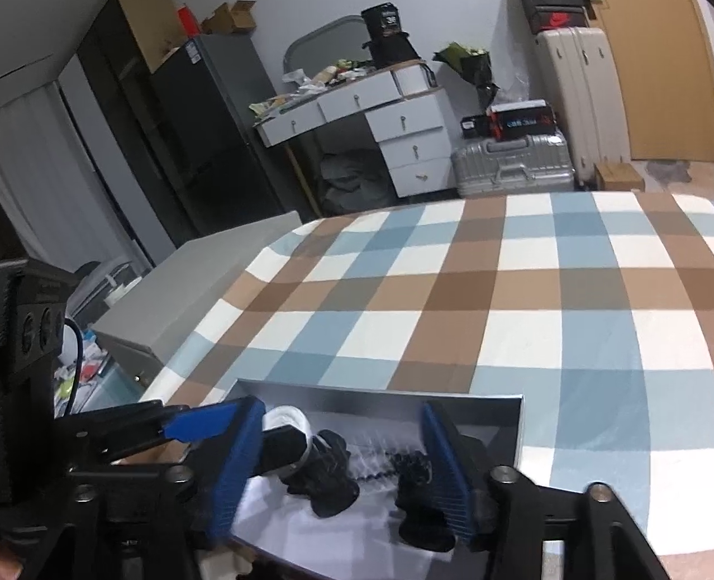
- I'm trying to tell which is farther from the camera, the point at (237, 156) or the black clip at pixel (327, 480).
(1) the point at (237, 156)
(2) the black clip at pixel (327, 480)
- 1
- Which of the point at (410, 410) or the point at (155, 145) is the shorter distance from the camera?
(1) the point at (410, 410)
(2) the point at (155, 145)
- 1
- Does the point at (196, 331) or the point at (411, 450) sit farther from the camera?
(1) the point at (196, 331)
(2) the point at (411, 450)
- 1
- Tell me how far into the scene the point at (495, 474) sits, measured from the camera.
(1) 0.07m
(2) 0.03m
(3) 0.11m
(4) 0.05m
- 1
